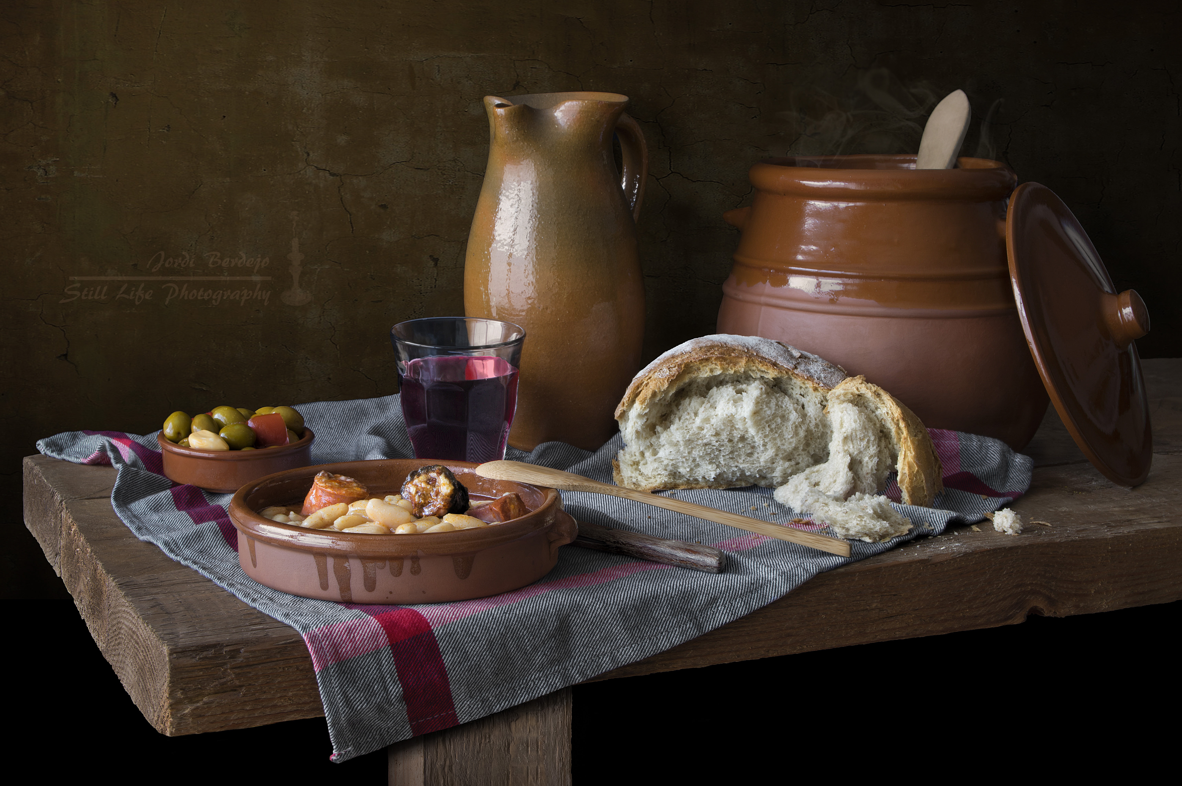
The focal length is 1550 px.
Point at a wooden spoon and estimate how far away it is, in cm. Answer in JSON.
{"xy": [656, 500], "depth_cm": 97.4}
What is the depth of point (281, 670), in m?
0.828
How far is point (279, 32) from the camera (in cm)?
138.0
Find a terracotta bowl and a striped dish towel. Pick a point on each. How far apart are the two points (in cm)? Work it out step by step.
Terracotta bowl: at (397, 553), depth ≈ 85.0 cm
Striped dish towel: at (519, 623), depth ≈ 86.0 cm
Difference in the image plane ≈ 7.7 cm
Depth difference = 86.0 − 85.0 = 1.0 cm
Total distance = √(difference in the image plane² + depth difference²) = √(7.7² + 1.0²) = 7.8 cm
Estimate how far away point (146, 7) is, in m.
1.348
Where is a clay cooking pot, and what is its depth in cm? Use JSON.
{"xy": [890, 283], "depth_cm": 111.4}
